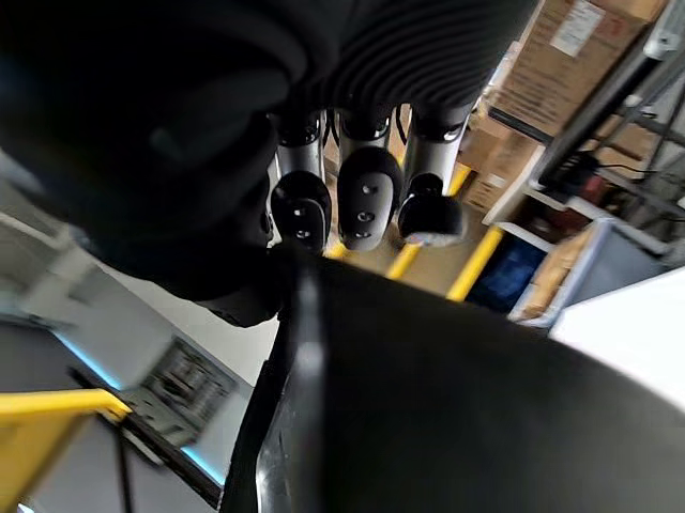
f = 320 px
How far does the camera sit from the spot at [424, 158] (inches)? 4.5 inches or so.
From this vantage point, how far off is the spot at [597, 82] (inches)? It's roughly 43.9 inches from the lens.
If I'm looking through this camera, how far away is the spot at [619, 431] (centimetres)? 6.1 centimetres, roughly.
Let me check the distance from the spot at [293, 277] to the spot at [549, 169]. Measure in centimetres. That's roughly 148.6 centimetres.
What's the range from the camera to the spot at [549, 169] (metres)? The depth is 1.237 metres.
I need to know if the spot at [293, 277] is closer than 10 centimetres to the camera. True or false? True
